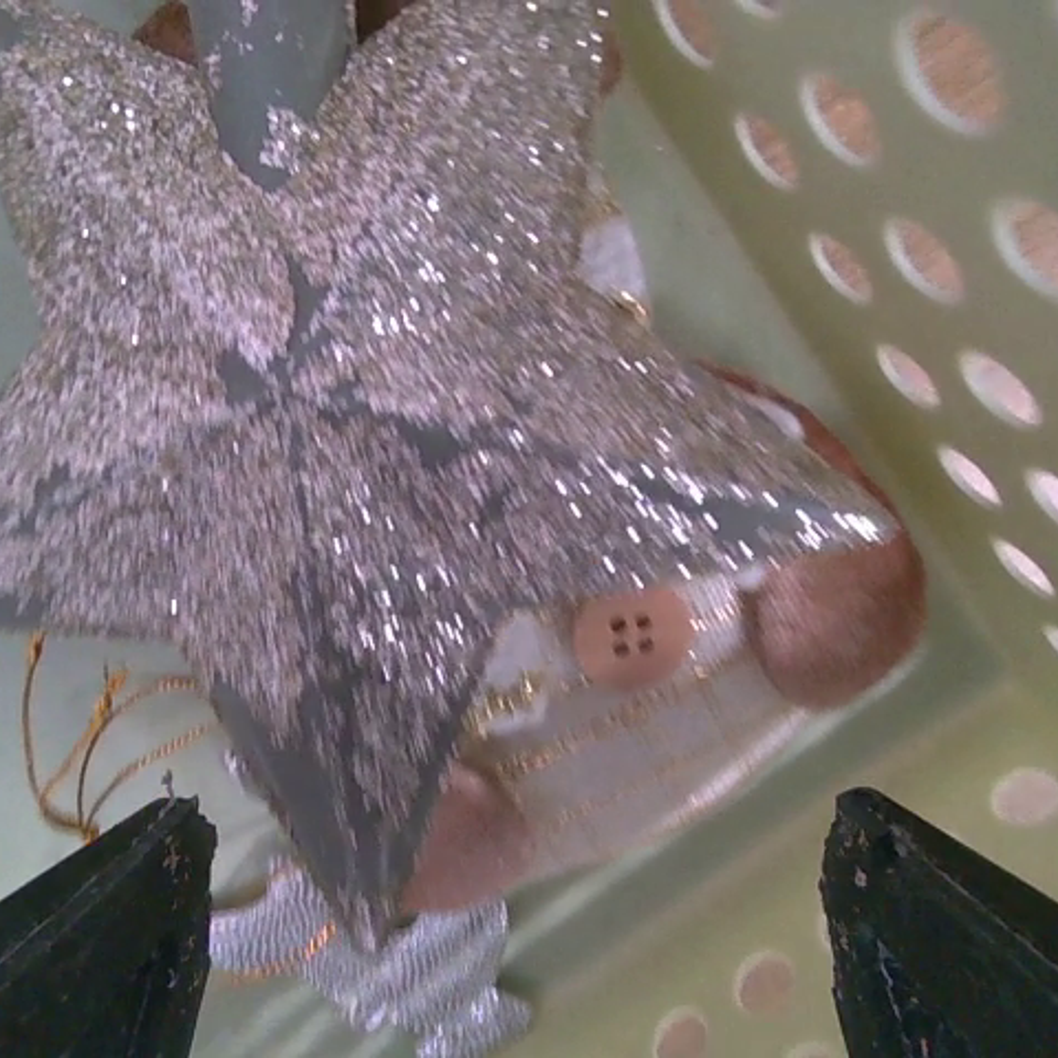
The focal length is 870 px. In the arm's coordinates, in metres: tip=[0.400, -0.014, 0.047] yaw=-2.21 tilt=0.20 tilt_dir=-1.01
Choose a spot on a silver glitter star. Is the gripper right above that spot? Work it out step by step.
Silver glitter star: pixel (422, 219)
Where the gripper would land: (499, 714)
Gap right in the picture ≈ -0.008 m
Gap up in the picture ≈ 0.065 m
Picture right, in the arm's axes = (cos(yaw), sin(yaw)) = (cos(-2.21), sin(-2.21)) = (-0.597, -0.803)
Picture up, in the arm's axes = (-sin(yaw), cos(yaw)) = (0.803, -0.597)
Move = gap right · picture right + gap up · picture up = -0.008 · (-0.597, -0.803) + 0.065 · (0.803, -0.597) = (0.057, -0.032) m
Target = tip + move = (0.400, -0.014) + (0.057, -0.032) = (0.457, -0.046) m
Distance to move = √(0.057² + (-0.032)²) = 0.065 m
Lined up (within 0.02 m)? 0.065 ≥ 0.02, so no
